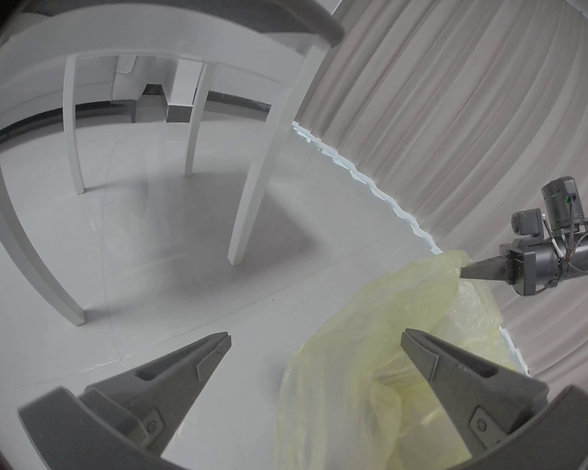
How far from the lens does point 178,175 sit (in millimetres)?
547

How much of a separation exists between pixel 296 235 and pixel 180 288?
35.2 centimetres

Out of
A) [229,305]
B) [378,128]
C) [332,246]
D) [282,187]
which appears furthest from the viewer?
[378,128]

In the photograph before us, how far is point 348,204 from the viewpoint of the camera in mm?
900

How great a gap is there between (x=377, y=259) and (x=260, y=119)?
1501 mm

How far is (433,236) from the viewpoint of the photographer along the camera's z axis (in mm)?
1067

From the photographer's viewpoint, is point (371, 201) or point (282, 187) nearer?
point (282, 187)

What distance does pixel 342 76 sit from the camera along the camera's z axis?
1276mm

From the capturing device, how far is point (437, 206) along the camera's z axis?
102.2cm

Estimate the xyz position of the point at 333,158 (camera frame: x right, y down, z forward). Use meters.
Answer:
(0.329, -0.653, 1.485)

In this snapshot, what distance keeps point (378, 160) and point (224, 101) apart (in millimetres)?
1472

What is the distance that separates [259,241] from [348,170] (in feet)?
3.839

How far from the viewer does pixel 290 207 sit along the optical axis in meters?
0.660

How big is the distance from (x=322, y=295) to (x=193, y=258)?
1.028 feet

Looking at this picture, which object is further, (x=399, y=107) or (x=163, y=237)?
(x=399, y=107)

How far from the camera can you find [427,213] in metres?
1.084

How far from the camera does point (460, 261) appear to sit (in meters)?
0.185

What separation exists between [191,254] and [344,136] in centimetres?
153.9

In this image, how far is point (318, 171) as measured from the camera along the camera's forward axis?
105.5 centimetres

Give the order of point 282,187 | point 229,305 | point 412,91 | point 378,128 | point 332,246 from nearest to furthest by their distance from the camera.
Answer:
point 229,305 → point 332,246 → point 282,187 → point 412,91 → point 378,128

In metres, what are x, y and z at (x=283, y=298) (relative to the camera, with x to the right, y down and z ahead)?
(-0.025, 0.139, 0.397)

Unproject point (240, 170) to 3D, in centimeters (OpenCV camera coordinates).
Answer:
(-21.4, -25.5, 71.3)
